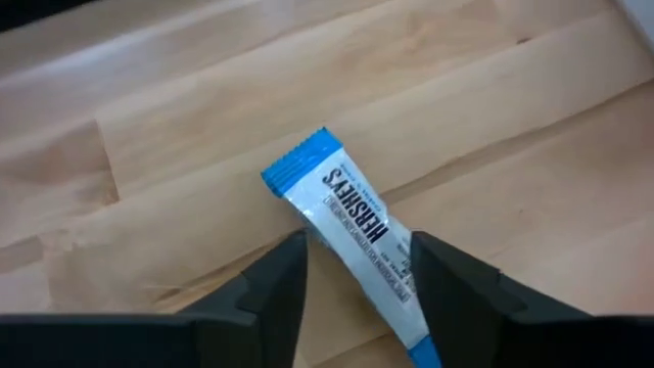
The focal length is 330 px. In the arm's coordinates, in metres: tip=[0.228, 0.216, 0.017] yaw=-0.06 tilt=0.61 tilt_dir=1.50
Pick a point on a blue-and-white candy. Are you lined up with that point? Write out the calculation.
Blue-and-white candy: at (354, 221)
Spot straight below the gripper: (358, 246)
Gap right in the picture ~ -0.002 m
Gap up in the picture ~ 0.009 m
Picture right, in the arm's axes = (cos(yaw), sin(yaw)) = (cos(-0.06), sin(-0.06)) = (0.998, -0.060)
Picture up, in the arm's axes = (-sin(yaw), cos(yaw)) = (0.060, 0.998)
Move = gap right * picture right + gap up * picture up = -0.002 * (0.998, -0.060) + 0.009 * (0.060, 0.998) = (-0.001, 0.009) m
Target = tip + move = (0.228, 0.216) + (-0.001, 0.009) = (0.227, 0.225) m
Length of the move = sqrt((-0.001)**2 + 0.009**2) = 0.009 m
Lined up (within 0.02 m)? 0.009 < 0.02, so yes
